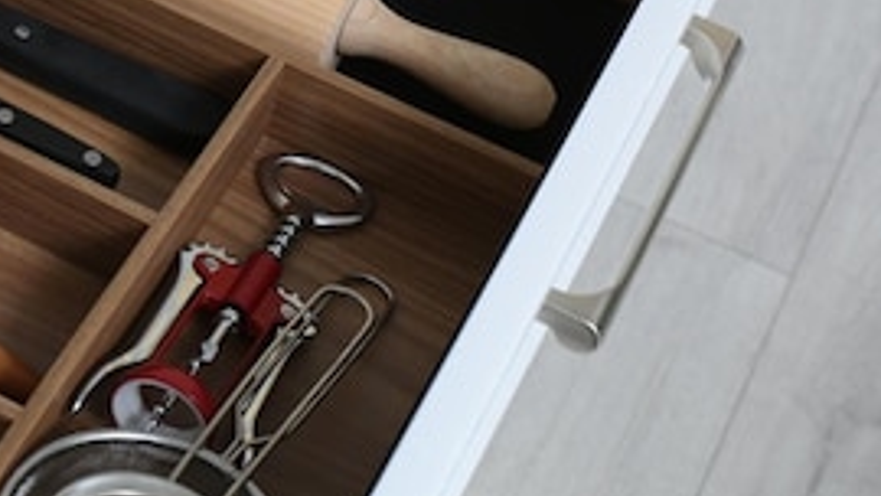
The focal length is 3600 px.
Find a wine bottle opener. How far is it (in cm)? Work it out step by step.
Position in the image: (220, 311)
Edge pixels: (125, 425), (340, 171)
Span in pixels = √((340 - 125)² + (425 - 171)²) = 333 px
Actual span ≈ 12.6 cm
Distance = focal length × actual span / span in pixels = 3600 × 12.6 / 333 = 136.2 cm
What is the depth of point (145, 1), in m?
1.40
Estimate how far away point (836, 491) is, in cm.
209.3
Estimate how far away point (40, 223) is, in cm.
138.9
